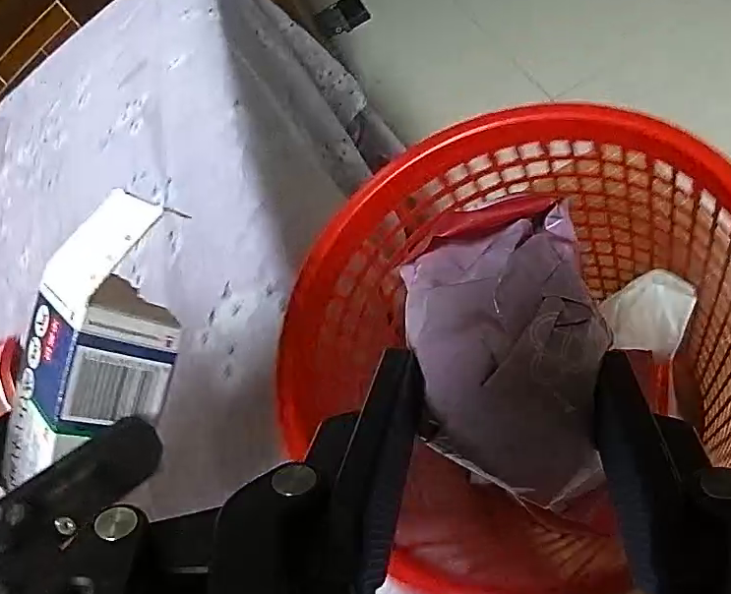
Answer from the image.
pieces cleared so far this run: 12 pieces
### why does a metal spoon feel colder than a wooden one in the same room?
Metal conducts heat away from your hand faster than wood does.

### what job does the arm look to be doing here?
It looks to be dropping trash into a bin.

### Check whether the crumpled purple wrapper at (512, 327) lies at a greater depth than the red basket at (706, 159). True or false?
False

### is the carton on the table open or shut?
open, flap sticking up

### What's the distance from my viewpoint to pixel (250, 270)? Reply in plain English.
Relative to the camera, pixel (250, 270) sits at a depth of 13.0 in.

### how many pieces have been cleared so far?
12 pieces have been cleared so far.

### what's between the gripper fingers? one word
wrapper

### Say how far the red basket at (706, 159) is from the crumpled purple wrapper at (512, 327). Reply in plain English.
As the crow flies, the red basket at (706, 159) to the crumpled purple wrapper at (512, 327) is 6.0 in.

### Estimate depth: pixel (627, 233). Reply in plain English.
Measured from the camera, pixel (627, 233) is 11.3 in away.

